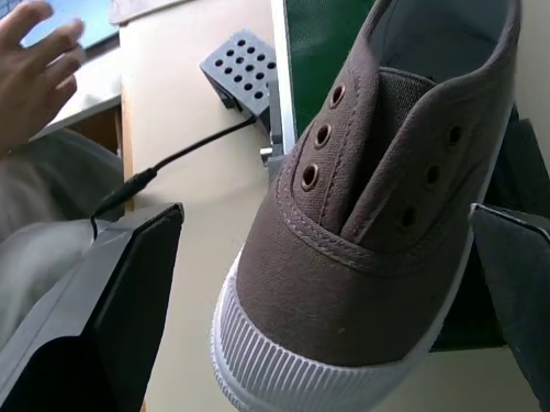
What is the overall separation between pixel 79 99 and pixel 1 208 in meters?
0.15

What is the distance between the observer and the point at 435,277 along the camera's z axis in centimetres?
12.4

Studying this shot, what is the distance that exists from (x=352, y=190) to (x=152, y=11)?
0.29 meters

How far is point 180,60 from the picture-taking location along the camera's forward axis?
31.0 cm

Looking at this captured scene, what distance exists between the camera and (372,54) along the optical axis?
0.12 metres

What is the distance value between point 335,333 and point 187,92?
0.749 ft

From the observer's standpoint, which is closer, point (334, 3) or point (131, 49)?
point (334, 3)

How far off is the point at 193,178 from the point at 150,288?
8.06 inches

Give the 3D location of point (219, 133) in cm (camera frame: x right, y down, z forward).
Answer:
(-3.4, -4.4, 26.5)

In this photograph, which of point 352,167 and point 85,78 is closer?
point 352,167

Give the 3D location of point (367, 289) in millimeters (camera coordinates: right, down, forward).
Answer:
(25, 23, 116)

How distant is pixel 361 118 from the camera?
0.11m

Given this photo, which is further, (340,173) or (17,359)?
(340,173)

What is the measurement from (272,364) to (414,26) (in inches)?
4.49

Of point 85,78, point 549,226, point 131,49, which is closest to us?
point 549,226

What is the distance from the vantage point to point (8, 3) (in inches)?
18.92

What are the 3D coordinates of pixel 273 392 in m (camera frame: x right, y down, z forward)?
(0.000, 0.054, 0.126)

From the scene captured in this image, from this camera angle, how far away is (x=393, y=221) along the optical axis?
112 mm

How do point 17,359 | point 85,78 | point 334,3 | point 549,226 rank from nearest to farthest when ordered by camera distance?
1. point 17,359
2. point 549,226
3. point 334,3
4. point 85,78

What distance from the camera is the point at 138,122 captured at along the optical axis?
30.6 centimetres

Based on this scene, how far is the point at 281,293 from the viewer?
0.12 metres

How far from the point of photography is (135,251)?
0.248ft
